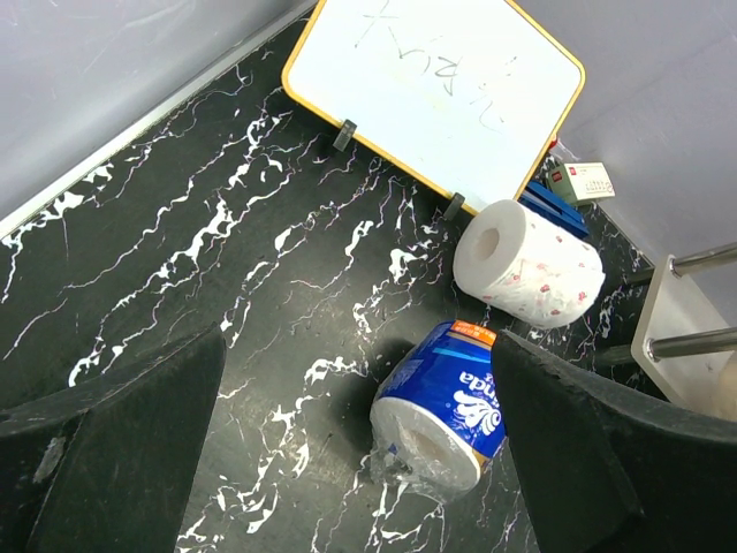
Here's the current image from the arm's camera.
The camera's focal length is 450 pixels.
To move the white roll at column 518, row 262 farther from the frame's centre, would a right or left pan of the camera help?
left
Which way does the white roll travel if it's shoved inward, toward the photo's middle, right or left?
left
